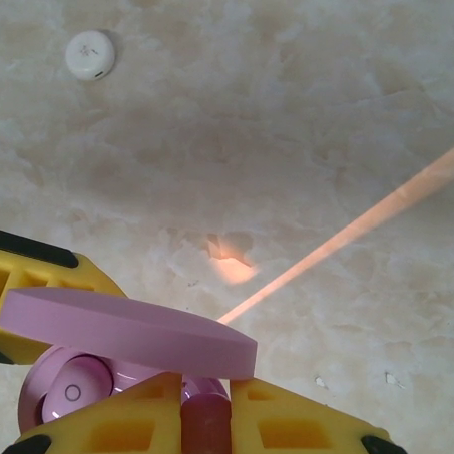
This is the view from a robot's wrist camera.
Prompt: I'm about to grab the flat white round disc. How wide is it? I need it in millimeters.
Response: 49mm, roughly.

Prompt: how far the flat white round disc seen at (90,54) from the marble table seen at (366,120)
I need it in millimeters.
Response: I'd say 262mm.

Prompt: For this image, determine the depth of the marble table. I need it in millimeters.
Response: It's 332mm away.

